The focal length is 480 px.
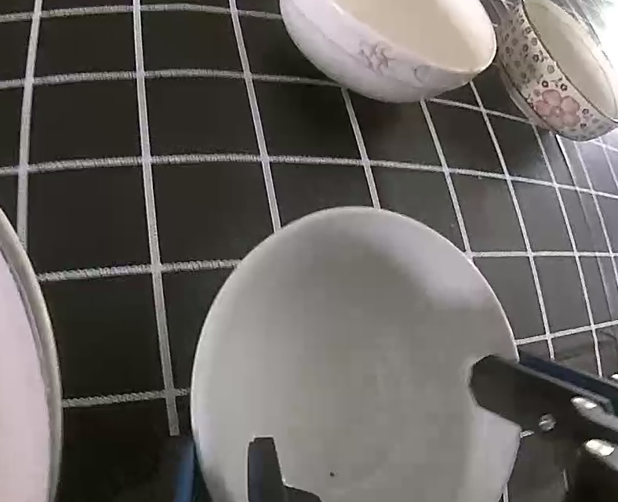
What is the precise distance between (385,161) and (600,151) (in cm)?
24.4

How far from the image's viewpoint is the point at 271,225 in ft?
0.667

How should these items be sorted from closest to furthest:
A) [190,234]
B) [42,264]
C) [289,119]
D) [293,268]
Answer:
[293,268] → [42,264] → [190,234] → [289,119]

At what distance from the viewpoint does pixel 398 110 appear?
259mm

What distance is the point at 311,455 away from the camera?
14.8cm

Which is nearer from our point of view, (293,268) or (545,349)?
(293,268)

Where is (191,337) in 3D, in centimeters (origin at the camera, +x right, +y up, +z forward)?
(-4.4, -3.2, 17.4)

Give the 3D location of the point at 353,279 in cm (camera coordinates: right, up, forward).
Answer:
(1.4, -0.9, 14.9)

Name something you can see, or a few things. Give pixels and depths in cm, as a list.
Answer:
- white bowl [381, 5]: 22.5 cm
- plain white dish [350, 378]: 15.6 cm
- patterned bowl [561, 68]: 26.3 cm
- black checked cloth [134, 111]: 19.7 cm

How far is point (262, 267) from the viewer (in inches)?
5.11

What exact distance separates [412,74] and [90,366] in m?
0.183

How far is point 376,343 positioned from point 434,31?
0.537 feet

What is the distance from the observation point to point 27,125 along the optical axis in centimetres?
17.6

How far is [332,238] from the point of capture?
0.138m

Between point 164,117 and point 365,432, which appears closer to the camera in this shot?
point 365,432

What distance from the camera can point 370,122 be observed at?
247mm

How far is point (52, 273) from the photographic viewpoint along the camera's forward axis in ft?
0.530

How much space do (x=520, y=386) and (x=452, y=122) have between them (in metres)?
0.180
